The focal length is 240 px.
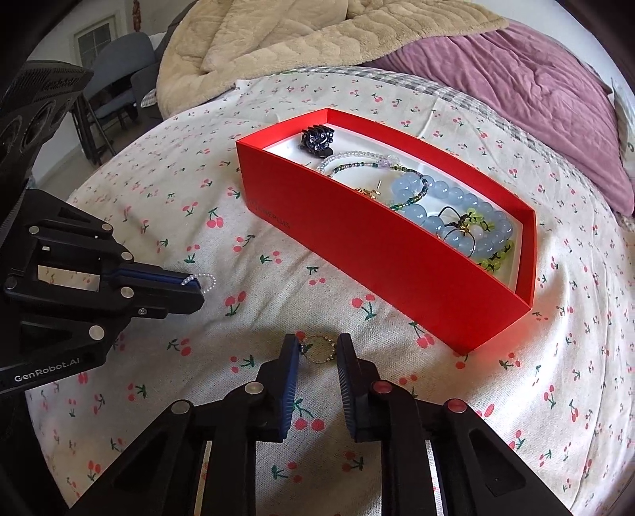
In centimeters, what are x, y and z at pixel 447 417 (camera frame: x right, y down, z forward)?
(4.1, 4.4, 6.1)

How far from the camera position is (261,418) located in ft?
0.227

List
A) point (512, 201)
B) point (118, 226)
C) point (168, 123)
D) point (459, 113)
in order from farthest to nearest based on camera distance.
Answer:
point (168, 123)
point (459, 113)
point (118, 226)
point (512, 201)

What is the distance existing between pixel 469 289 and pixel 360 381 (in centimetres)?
5.8

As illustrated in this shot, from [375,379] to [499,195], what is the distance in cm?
14.1

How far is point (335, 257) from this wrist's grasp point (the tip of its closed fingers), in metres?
0.051

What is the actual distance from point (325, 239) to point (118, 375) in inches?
5.77

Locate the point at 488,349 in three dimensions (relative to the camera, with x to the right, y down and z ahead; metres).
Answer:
(0.096, 0.039, 0.109)

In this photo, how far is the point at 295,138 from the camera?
6.22 inches

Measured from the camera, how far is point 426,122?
256 mm

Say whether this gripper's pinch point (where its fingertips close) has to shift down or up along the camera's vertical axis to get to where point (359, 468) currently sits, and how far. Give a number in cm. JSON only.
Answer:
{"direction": "down", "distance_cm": 5.0}

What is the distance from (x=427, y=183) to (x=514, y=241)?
0.065m

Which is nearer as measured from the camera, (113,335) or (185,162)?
(113,335)

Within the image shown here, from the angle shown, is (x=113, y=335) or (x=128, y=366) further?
(x=128, y=366)

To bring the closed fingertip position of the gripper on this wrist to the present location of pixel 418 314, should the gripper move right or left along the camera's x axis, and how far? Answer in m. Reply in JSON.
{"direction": "right", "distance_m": 0.052}

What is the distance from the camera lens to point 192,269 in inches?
5.67

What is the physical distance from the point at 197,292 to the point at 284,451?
0.311 ft

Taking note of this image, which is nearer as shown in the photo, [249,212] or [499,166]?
[249,212]

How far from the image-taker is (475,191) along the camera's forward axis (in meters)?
0.133

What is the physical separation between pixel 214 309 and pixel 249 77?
1.706 feet

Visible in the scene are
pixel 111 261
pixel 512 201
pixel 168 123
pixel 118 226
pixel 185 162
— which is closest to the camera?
pixel 111 261

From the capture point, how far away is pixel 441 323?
0.369 feet

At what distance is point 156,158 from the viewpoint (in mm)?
248

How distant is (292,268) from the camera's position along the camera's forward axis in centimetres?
14.4

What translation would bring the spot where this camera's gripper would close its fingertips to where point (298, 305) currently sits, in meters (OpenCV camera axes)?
(-0.012, -0.022, 0.003)

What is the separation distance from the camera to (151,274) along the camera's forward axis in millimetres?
106

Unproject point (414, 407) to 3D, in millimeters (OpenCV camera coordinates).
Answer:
(31, 41, 67)
